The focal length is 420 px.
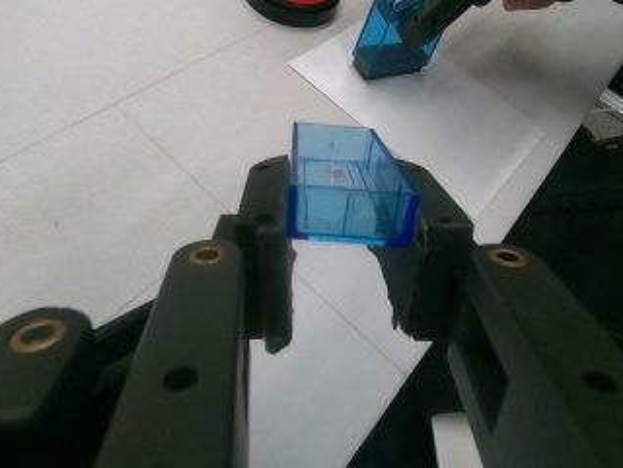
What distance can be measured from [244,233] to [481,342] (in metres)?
0.052

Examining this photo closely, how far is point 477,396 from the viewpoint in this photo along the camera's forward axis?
7.7 centimetres

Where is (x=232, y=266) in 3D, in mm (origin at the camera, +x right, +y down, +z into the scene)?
(-14, 6, 76)

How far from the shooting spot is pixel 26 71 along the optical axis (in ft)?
0.716

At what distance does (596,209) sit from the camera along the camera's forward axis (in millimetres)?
263

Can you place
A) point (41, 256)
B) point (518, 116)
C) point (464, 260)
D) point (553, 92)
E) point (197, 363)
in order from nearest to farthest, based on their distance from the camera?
point (197, 363) < point (464, 260) < point (41, 256) < point (518, 116) < point (553, 92)

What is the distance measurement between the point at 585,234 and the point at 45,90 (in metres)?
0.316

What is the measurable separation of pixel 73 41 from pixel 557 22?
385 millimetres

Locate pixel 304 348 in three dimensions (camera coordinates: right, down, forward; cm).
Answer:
(-0.3, 4.9, 18.3)

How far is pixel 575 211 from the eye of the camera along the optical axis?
0.268m

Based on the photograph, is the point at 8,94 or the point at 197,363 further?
the point at 8,94

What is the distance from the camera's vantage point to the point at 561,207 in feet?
0.896

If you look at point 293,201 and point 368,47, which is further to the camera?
point 368,47

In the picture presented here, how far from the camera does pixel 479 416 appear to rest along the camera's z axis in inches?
2.98

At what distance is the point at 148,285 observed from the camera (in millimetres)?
180

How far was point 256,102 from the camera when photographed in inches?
9.67

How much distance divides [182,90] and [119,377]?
205 millimetres
